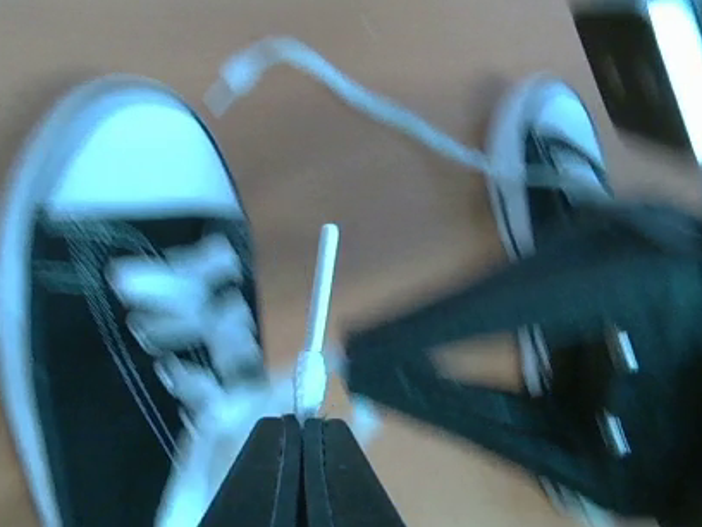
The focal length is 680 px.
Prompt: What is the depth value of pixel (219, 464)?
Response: 20.3 cm

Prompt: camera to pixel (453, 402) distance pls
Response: 17.1 cm

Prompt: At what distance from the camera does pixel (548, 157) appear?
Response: 39.0 cm

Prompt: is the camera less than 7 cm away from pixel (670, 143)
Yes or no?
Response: No

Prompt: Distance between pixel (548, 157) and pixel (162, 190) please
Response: 24.5 cm

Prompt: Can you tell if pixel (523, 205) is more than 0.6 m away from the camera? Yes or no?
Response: No

